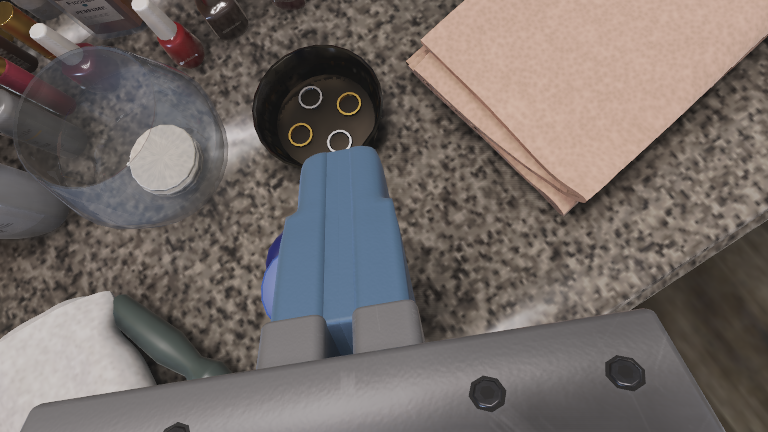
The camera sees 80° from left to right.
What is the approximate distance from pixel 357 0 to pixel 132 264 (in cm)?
29.9

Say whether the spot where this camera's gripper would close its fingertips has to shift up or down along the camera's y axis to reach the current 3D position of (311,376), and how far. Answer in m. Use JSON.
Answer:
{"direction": "down", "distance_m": 0.027}

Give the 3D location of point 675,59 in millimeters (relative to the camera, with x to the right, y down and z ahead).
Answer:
(221, -119, 348)

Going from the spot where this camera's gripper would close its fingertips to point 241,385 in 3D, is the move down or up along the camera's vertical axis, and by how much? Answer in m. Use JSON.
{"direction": "down", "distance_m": 0.029}

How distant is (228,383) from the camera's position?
68mm

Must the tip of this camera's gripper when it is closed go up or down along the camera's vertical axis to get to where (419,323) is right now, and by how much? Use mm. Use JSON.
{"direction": "down", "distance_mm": 22}

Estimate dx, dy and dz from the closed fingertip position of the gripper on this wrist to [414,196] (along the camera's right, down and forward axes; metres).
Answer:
(0.033, -0.012, 0.238)

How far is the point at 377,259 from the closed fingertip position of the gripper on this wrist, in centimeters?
4.5

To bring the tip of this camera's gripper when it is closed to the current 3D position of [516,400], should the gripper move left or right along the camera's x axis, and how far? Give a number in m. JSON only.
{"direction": "right", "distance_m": 0.026}

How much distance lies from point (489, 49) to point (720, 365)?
3.603 feet

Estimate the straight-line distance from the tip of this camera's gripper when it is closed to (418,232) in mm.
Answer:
235

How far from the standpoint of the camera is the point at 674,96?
1.124ft

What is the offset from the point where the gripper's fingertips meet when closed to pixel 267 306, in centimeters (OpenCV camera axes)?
(-3.4, 3.7, 3.8)

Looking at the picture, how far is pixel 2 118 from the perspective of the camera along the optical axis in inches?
13.04

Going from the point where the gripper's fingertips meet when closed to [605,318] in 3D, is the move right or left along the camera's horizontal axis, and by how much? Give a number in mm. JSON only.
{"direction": "right", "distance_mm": 40}

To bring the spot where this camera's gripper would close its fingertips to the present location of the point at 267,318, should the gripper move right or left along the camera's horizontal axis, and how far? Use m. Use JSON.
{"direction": "left", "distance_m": 0.084}

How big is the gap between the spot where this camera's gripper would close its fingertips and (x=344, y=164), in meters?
0.020

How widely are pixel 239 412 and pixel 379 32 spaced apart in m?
0.385

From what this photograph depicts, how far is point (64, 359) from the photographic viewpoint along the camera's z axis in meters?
0.329

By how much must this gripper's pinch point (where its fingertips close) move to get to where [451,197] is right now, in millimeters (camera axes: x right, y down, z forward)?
(62, -11, 235)
